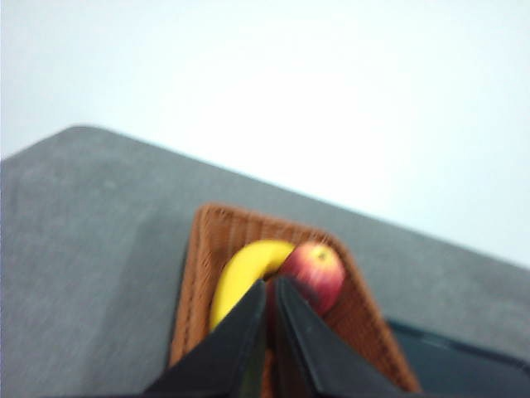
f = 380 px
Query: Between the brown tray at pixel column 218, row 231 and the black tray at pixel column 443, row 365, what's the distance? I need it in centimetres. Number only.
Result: 30.8
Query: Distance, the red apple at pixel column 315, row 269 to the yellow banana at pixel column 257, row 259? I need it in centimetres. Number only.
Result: 6.9
